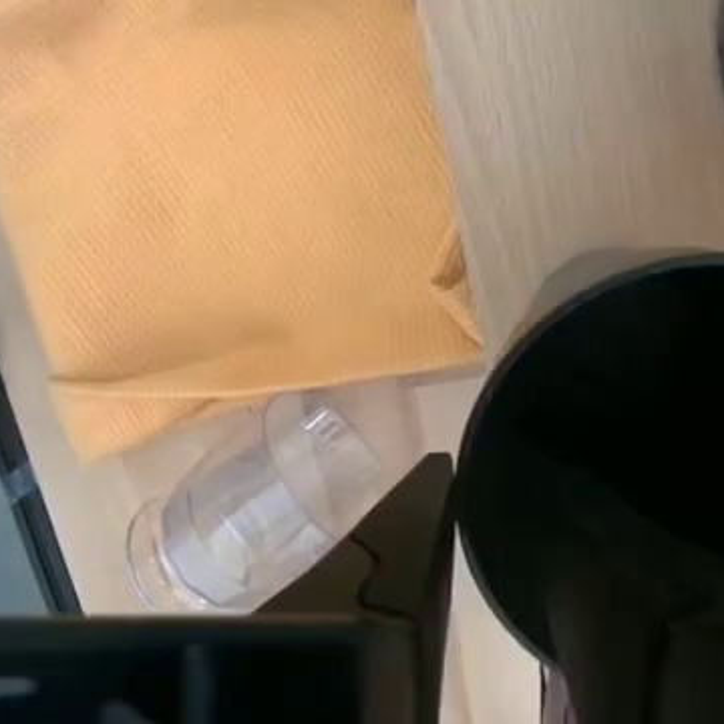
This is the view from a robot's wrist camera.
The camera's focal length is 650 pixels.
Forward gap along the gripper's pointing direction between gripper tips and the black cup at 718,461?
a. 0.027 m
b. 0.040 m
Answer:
b
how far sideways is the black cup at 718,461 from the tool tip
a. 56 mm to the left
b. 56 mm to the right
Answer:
b
